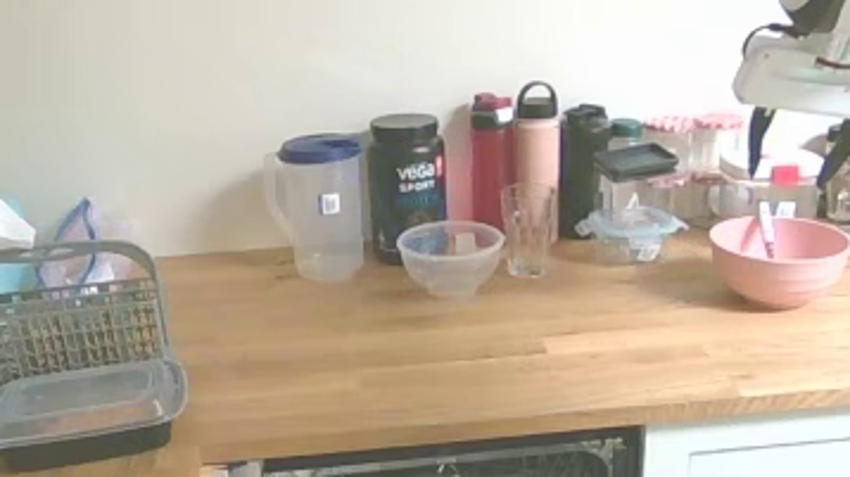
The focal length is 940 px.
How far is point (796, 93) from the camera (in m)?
1.073
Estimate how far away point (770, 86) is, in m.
1.070
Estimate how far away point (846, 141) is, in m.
1.110
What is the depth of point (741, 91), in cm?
107.6
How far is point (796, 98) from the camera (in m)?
1.076
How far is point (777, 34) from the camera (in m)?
1.049
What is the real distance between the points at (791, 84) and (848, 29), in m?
0.157
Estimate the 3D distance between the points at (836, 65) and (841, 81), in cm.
3.3
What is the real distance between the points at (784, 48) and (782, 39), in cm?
1.4
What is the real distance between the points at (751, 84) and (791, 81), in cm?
4.4
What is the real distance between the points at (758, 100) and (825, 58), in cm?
8.1
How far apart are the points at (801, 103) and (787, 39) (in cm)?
7.7
